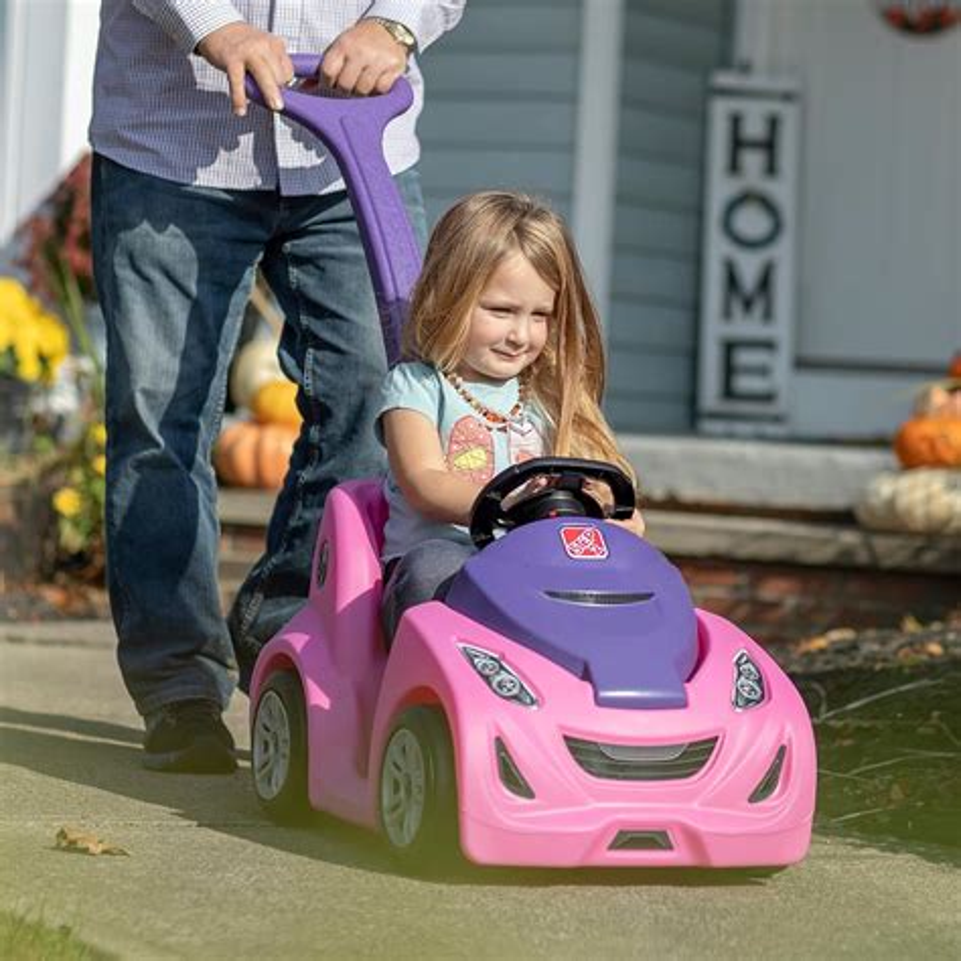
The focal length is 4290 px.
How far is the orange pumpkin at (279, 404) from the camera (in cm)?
1441.6
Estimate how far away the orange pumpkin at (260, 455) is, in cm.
1393.8
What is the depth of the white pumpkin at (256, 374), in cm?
1511.6
